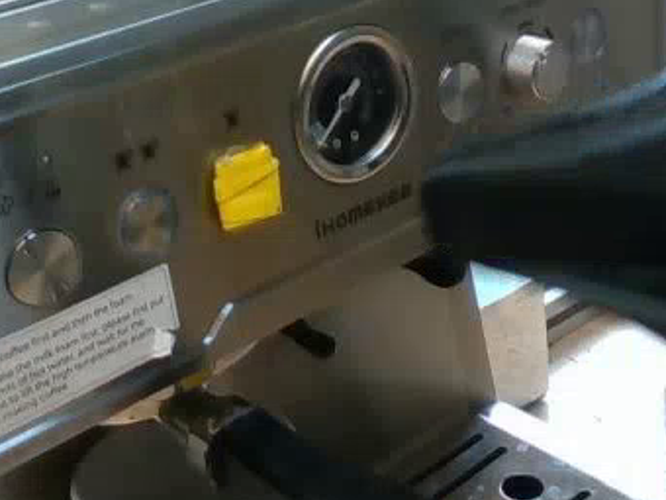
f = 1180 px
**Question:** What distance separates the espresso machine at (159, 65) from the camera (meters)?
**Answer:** Close to 0.29 m.

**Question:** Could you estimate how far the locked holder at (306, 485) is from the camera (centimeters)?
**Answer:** 32 cm from the camera.

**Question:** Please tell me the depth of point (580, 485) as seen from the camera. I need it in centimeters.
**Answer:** It's 53 cm away.

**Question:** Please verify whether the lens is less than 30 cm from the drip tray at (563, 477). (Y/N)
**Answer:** N.

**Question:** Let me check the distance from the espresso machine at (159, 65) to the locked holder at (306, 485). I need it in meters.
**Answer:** They're about 0.12 m apart.

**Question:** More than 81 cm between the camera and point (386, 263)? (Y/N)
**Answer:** N.

